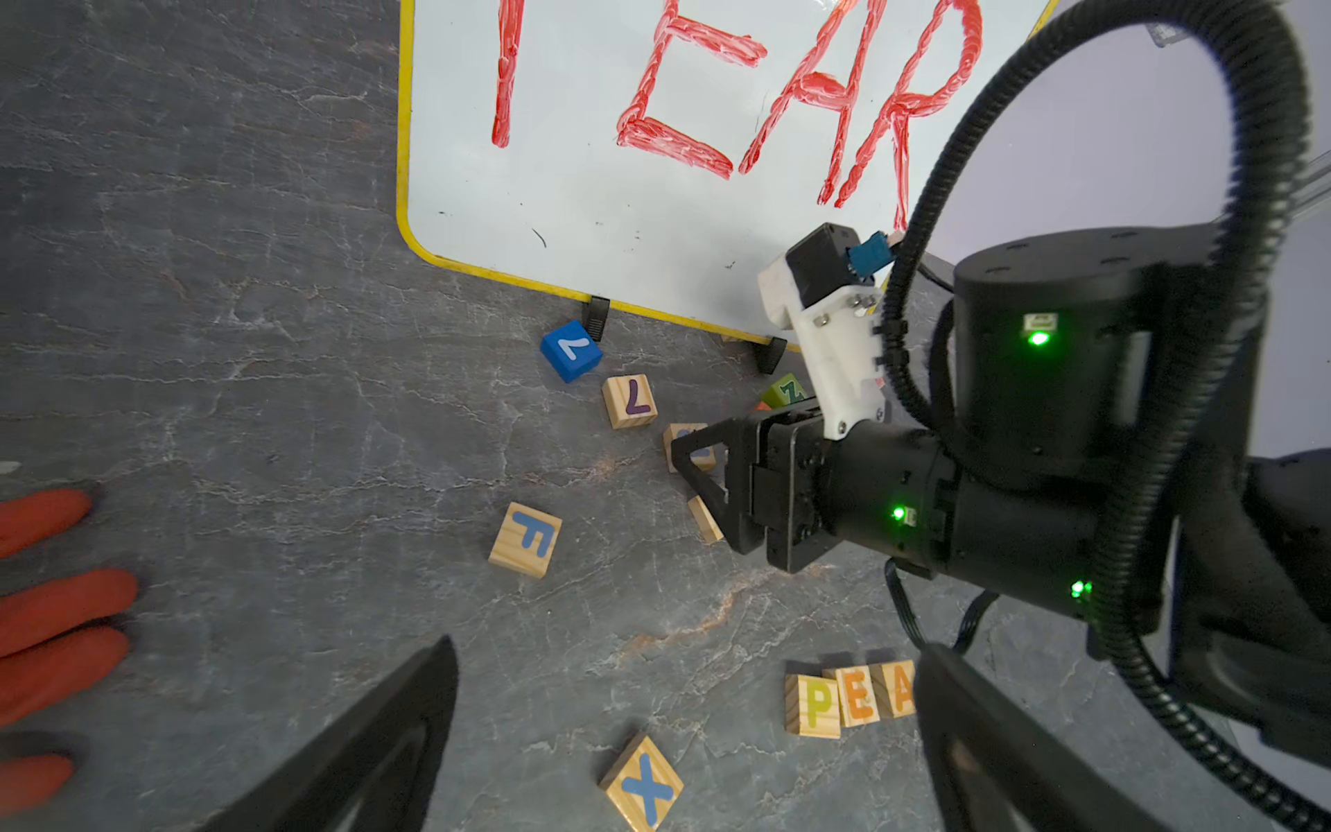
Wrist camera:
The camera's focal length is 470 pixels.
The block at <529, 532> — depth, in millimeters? 258 mm
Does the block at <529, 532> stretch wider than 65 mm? nope
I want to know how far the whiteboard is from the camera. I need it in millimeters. 272 mm
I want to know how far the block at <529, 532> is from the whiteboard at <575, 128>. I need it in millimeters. 219 mm
